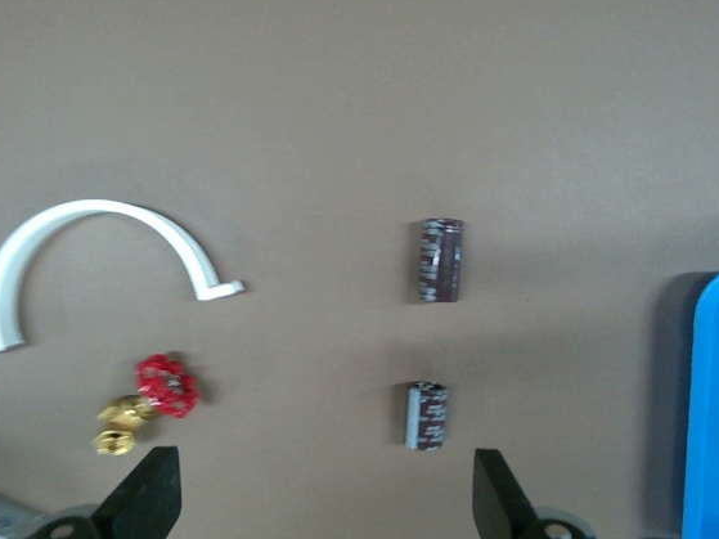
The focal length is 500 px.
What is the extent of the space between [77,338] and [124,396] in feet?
0.19

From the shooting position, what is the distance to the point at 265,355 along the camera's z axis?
38.8cm

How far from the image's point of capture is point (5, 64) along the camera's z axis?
1.205ft

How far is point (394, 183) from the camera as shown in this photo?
389 millimetres

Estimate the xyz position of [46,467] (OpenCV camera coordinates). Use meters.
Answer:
(-0.245, 0.155, 0.381)

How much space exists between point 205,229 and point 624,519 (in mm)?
420

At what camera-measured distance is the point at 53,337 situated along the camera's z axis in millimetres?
378

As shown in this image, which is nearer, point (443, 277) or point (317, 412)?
point (443, 277)

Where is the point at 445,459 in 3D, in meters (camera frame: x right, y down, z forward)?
(0.070, 0.155, 0.401)

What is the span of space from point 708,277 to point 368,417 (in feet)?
0.99

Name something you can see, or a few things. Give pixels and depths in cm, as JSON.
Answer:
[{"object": "red-handled brass valve", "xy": [165, 383], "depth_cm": 34.8}, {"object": "white curved clamp", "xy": [4, 287], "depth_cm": 36.2}]

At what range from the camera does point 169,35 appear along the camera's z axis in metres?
0.37

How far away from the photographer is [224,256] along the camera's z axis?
383 millimetres

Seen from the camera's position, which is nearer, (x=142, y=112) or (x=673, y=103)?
(x=142, y=112)

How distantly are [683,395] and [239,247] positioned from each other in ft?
1.26

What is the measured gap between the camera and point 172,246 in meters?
0.38

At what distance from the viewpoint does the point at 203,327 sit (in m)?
0.38
